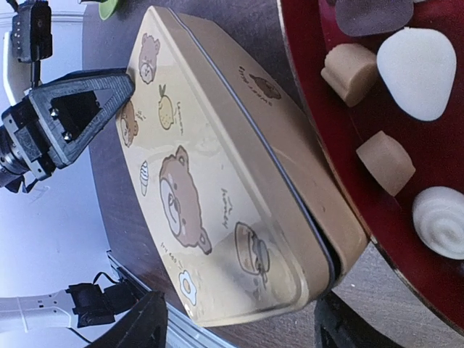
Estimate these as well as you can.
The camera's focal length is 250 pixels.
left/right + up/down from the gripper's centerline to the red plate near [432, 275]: 8.1 centimetres right and 1.8 centimetres up
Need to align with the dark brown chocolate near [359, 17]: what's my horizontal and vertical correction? 4.8 centimetres right and 11.3 centimetres up
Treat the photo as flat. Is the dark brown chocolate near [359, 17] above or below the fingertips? above
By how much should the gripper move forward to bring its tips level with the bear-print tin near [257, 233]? 0.6 centimetres
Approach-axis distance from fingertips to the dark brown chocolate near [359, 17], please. 3.3 centimetres
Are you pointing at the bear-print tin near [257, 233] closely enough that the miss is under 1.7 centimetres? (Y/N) N
